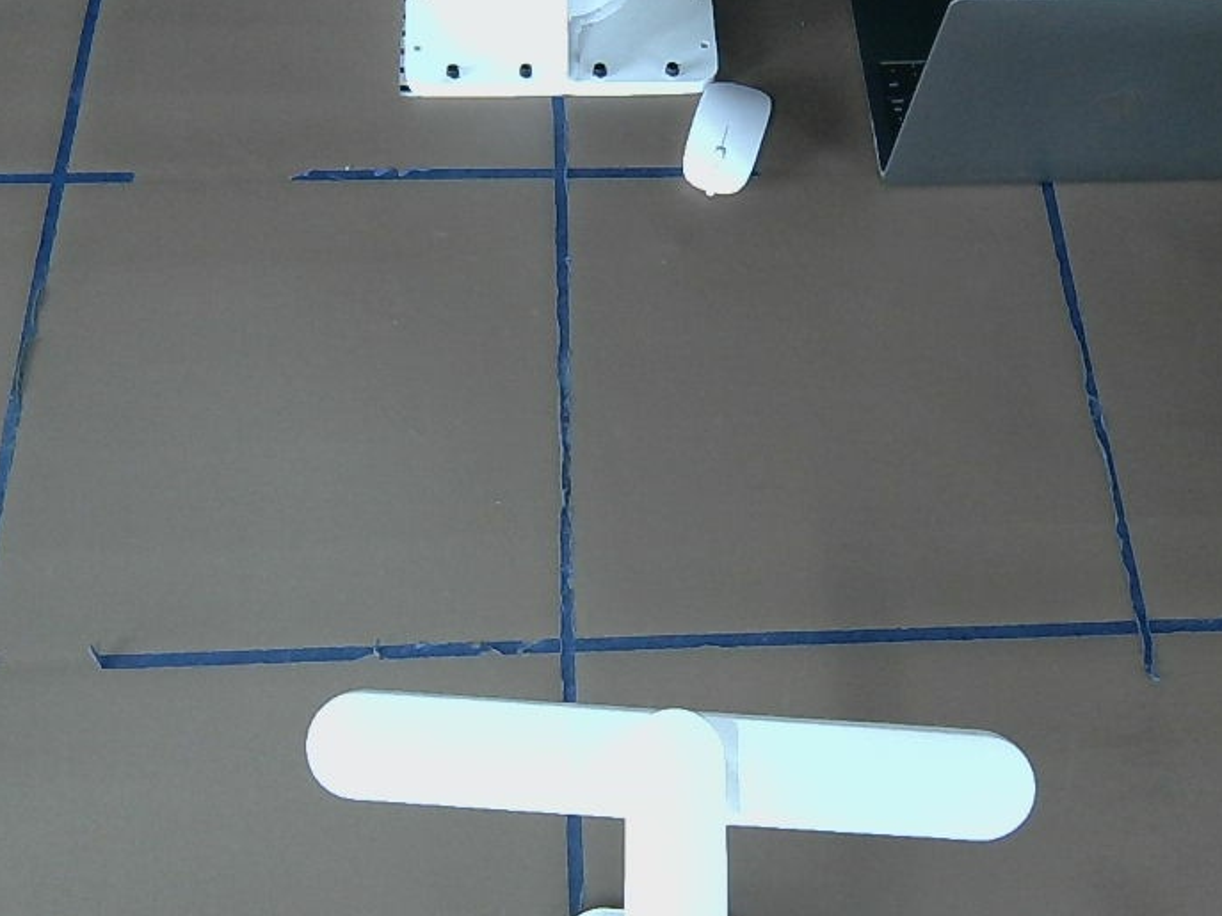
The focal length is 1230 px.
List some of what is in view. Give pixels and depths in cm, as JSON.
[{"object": "grey laptop", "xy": [980, 80], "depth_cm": 87.7}, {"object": "white computer mouse", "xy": [726, 132], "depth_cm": 99.2}]
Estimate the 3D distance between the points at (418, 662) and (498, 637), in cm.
5.6
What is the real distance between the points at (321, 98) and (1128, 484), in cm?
71.3
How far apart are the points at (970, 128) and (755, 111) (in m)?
0.182
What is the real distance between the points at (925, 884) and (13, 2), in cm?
101.8
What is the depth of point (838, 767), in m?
0.464
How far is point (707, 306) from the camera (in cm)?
95.6
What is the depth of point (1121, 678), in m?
0.845
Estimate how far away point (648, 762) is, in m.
0.462
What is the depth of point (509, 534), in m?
0.866
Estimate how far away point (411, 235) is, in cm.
96.7
